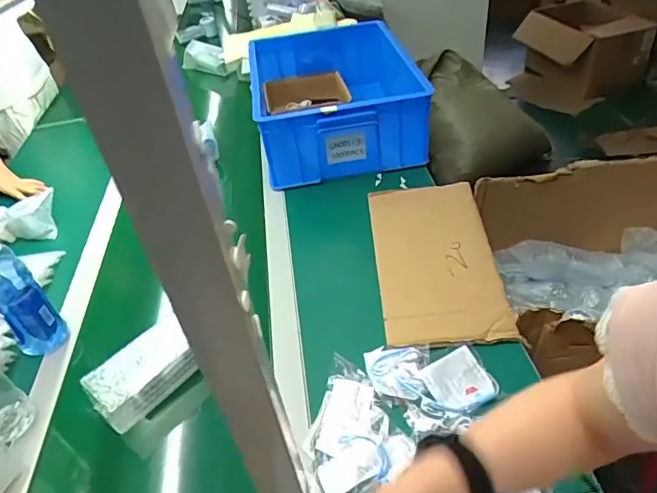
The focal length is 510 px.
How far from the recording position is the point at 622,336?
274mm

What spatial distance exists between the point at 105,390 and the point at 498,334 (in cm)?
52.0

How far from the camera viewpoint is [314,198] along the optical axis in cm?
103.0

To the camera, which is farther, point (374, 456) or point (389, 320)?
point (389, 320)

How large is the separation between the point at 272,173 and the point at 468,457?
74.7cm

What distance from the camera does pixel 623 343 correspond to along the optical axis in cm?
27.4

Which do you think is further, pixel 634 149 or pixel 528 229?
pixel 634 149

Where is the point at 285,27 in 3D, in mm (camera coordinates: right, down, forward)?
(-138, -696, 1610)

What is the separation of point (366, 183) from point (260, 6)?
101.5cm

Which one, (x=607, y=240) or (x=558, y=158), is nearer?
(x=607, y=240)

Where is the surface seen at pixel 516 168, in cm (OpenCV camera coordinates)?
(85.2, -35.4, 229.6)

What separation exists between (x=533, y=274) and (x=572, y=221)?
0.424ft

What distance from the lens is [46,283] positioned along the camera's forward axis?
0.912 meters

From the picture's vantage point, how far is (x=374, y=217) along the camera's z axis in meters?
0.857

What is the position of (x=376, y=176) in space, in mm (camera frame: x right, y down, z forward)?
(98, -141, 1019)

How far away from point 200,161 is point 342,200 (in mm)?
781

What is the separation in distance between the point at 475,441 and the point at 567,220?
728 millimetres

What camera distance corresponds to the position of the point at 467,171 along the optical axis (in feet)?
7.207

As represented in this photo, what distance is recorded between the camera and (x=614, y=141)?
212.0cm

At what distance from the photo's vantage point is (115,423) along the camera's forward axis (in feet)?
2.142

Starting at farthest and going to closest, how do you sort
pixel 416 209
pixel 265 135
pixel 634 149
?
pixel 634 149 > pixel 265 135 > pixel 416 209

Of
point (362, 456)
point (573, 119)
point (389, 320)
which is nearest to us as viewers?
point (362, 456)

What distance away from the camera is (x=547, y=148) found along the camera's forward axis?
2.188m
